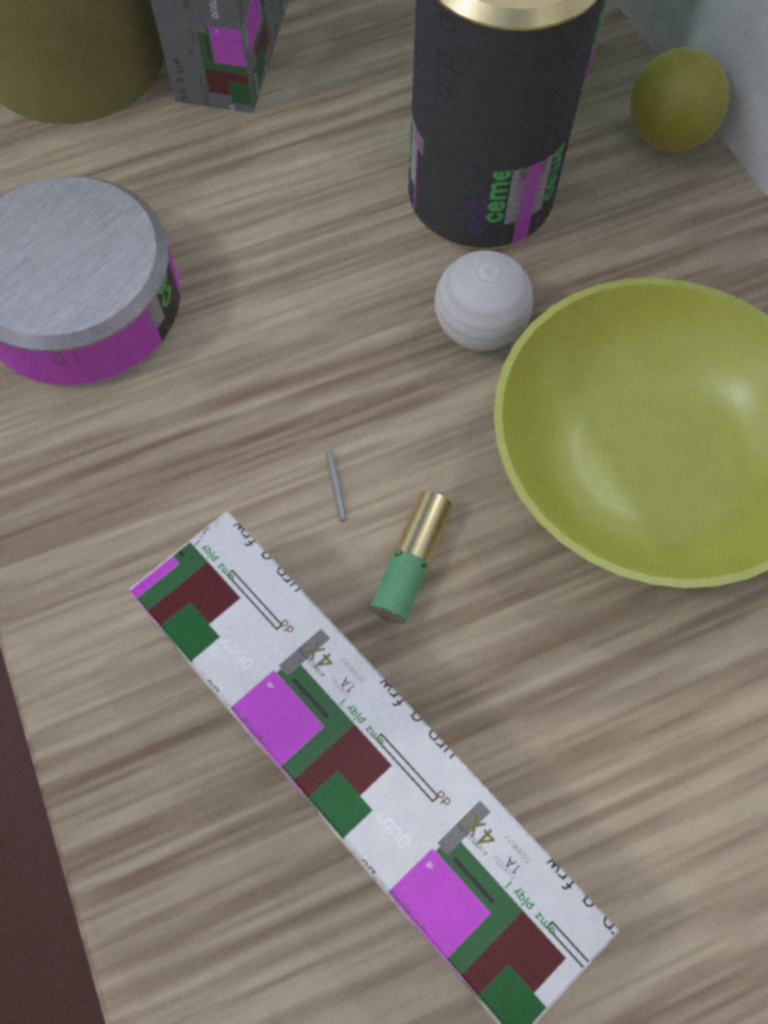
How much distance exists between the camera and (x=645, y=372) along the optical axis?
39.7 cm

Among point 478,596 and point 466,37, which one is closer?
point 466,37

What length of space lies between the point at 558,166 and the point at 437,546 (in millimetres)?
165

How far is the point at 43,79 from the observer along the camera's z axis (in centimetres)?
43.0

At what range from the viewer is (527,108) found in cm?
35.0

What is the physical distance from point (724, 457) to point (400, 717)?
17.4 centimetres

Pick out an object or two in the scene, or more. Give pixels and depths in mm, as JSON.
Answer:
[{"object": "ball", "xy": [679, 99], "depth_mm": 415}]

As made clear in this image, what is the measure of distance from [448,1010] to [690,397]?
0.25 meters

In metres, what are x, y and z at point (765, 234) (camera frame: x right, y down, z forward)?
(0.171, -0.124, 0.432)

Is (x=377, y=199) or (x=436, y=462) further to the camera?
(x=377, y=199)

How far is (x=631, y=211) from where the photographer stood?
1.432 feet

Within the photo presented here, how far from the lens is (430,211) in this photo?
1.362ft

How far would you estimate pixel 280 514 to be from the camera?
1.239 ft

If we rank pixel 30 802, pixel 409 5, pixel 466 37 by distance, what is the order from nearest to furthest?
pixel 466 37
pixel 409 5
pixel 30 802

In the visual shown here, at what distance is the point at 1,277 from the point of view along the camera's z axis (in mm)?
378

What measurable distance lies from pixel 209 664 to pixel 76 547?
0.09m

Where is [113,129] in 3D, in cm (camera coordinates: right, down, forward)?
(-12.7, -17.9, 45.3)

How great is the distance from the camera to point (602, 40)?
0.48 metres
